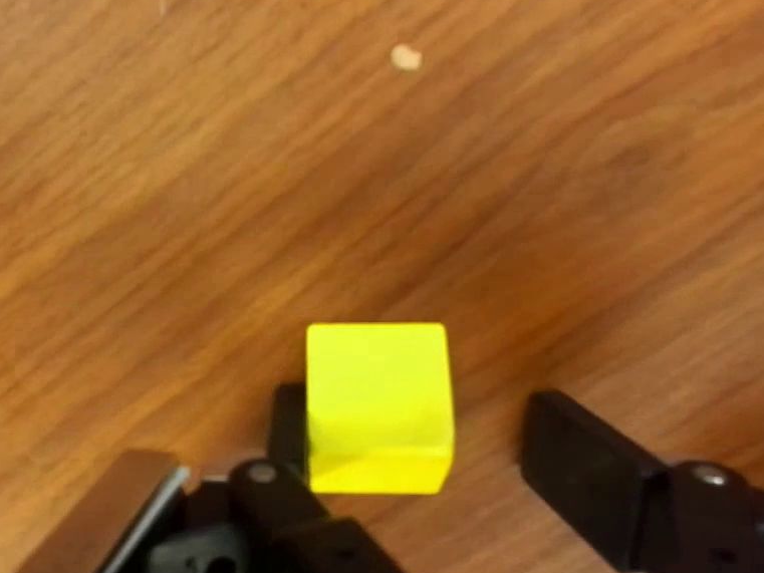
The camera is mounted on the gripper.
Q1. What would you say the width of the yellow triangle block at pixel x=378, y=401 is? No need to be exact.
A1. 3 centimetres

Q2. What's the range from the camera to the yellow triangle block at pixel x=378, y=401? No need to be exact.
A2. 15 centimetres

